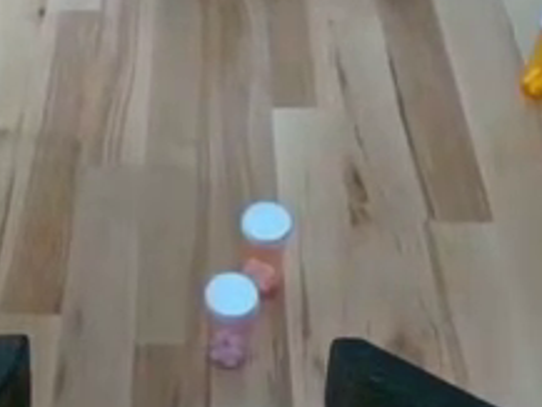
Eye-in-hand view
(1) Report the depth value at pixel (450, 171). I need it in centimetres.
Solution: Depth: 56.3 centimetres.
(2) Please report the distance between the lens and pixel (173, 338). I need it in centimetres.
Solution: Maybe 46.3 centimetres.
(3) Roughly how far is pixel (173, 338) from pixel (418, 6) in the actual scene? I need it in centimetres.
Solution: My estimate is 35.7 centimetres.
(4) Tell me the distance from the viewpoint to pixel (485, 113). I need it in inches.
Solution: Roughly 23.7 inches from the viewpoint.
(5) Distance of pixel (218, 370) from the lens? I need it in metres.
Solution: That's 0.453 metres.
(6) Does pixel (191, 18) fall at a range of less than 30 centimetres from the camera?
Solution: No
